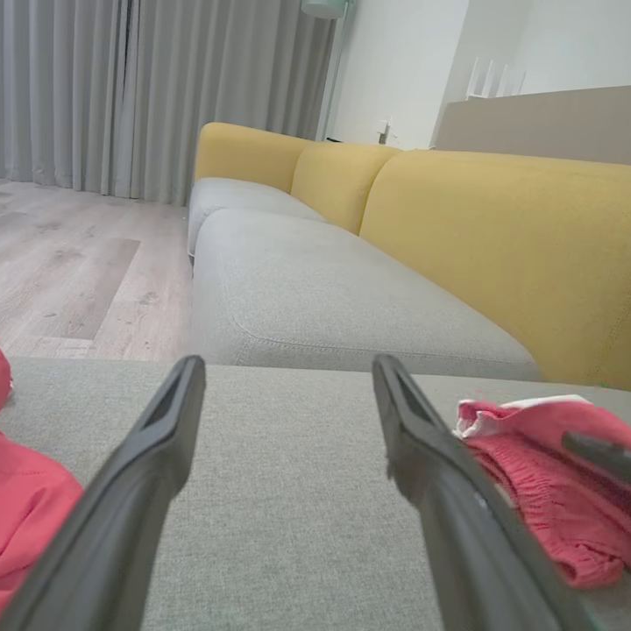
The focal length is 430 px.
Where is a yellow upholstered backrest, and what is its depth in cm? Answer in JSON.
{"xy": [606, 257], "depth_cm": 69.1}
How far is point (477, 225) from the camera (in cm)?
100.5
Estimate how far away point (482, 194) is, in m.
1.007
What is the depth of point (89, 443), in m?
0.274
